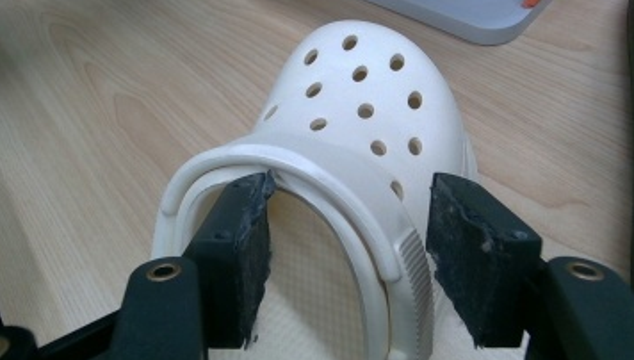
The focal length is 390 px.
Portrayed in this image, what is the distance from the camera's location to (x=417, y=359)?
95 mm

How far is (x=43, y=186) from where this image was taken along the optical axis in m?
0.26

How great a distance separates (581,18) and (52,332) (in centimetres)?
36.0

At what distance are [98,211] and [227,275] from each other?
0.21 m

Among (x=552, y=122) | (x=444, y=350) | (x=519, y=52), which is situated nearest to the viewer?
(x=444, y=350)

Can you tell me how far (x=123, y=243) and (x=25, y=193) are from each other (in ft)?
0.32

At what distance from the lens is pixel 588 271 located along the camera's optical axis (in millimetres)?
66

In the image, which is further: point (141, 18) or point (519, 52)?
point (141, 18)

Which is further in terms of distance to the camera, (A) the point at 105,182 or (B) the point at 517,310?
(A) the point at 105,182

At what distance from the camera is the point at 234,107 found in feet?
0.86

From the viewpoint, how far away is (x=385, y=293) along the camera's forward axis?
93 mm

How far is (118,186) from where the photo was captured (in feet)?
0.81

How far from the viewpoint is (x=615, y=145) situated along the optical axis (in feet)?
0.64

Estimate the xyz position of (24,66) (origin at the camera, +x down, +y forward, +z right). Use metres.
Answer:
(-0.099, 0.338, -0.257)

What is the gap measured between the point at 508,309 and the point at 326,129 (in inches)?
3.46

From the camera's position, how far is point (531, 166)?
0.650ft

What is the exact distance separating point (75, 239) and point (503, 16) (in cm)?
29.5

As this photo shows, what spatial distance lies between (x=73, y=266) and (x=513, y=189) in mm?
245

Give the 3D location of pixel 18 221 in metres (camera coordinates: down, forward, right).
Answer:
(0.027, 0.248, -0.192)

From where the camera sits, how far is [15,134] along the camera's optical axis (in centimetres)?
29.4

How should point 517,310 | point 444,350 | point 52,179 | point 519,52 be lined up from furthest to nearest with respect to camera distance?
point 52,179 > point 519,52 > point 444,350 > point 517,310

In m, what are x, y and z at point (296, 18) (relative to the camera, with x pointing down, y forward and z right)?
(-0.124, 0.298, -0.016)

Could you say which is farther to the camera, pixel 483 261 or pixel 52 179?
pixel 52 179
